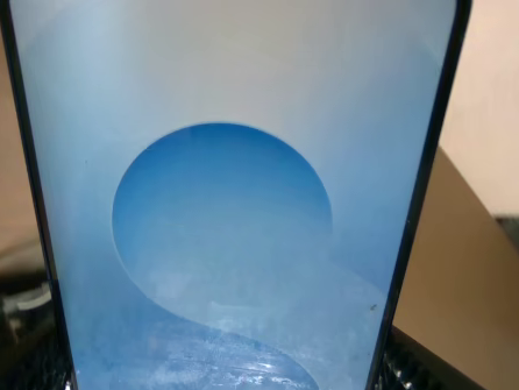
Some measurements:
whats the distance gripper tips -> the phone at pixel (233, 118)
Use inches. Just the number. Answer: 2.3
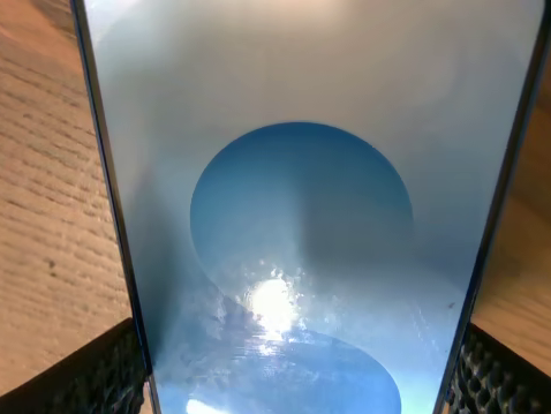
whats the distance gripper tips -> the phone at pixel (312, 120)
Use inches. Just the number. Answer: 2.2
